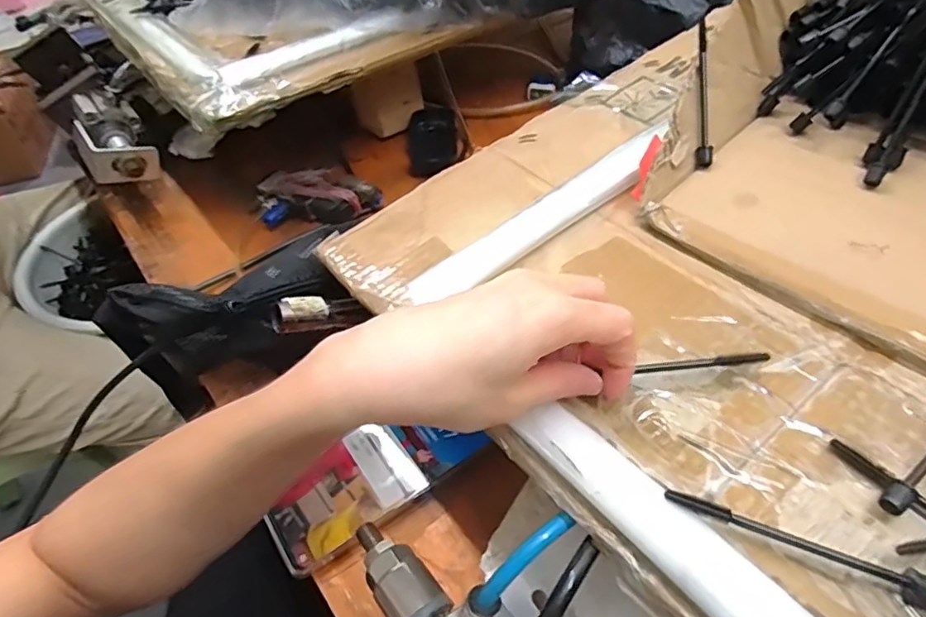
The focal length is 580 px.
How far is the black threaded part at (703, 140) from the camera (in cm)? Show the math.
Edges: (704, 17), (704, 170)
Actual size ~ 10.1 cm
Apparent size = 170 - 17 = 153 px
Depth = focal length * actual size / apparent size = 580 * 10.1 / 153 = 38.3 cm
